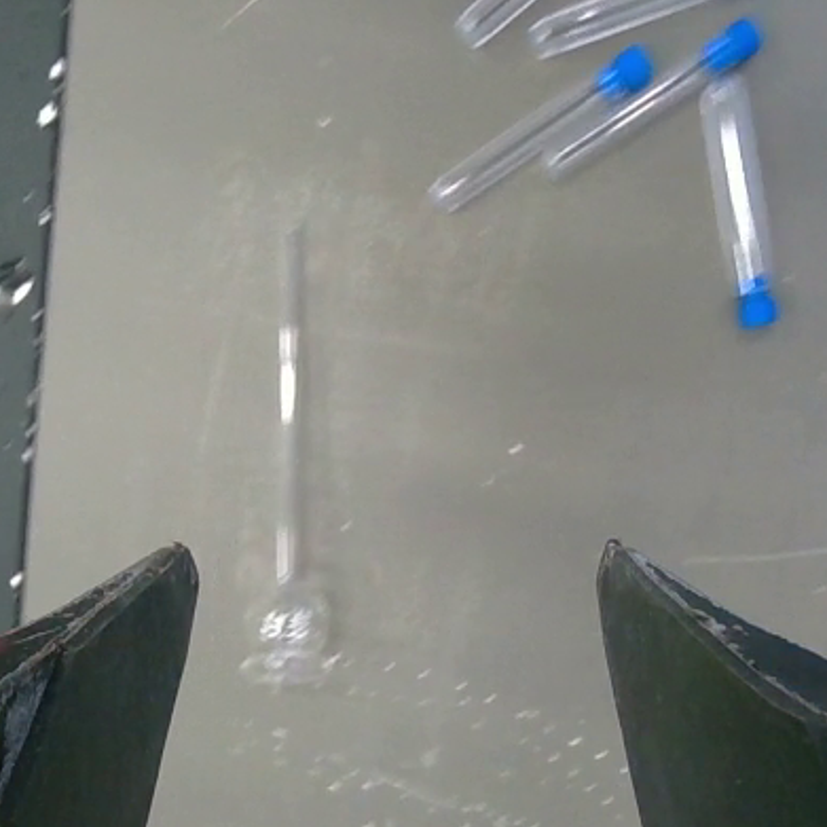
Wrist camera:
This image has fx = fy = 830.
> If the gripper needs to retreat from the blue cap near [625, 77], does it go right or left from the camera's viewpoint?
left
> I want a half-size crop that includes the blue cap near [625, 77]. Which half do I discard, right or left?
left
